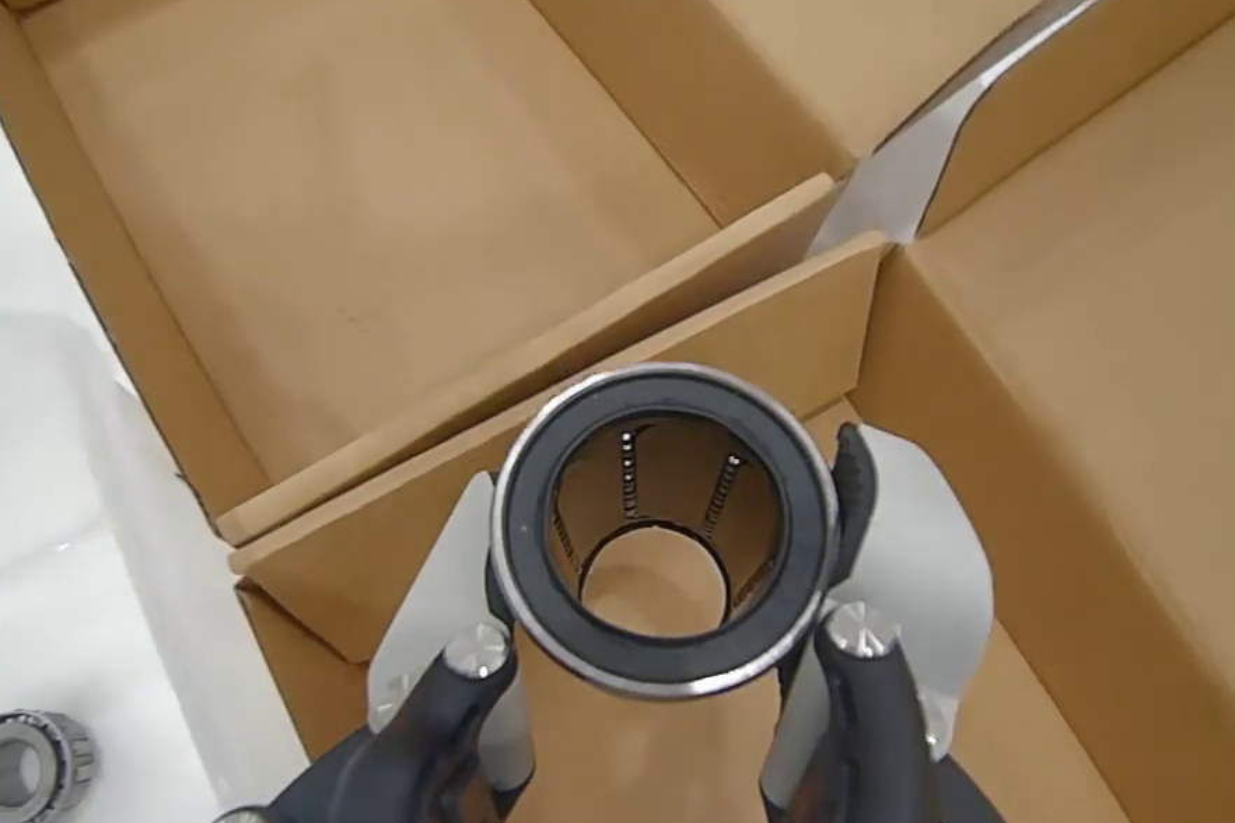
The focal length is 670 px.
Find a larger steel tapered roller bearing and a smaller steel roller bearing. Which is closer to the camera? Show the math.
Larger steel tapered roller bearing: pixel (677, 447), depth ≈ 11.0 cm
Smaller steel roller bearing: pixel (28, 766), depth ≈ 20.1 cm
Compare the depths: 11.0 < 20.1
Closer to the camera: larger steel tapered roller bearing
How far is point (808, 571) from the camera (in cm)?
9.4
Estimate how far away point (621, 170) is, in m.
0.27
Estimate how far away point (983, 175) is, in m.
0.18
